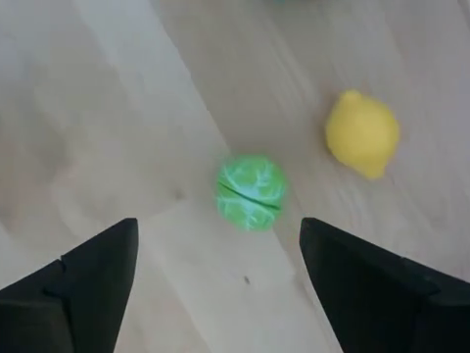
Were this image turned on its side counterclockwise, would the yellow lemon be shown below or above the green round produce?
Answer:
Above.
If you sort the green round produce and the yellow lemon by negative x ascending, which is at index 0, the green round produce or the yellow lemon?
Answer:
The yellow lemon.
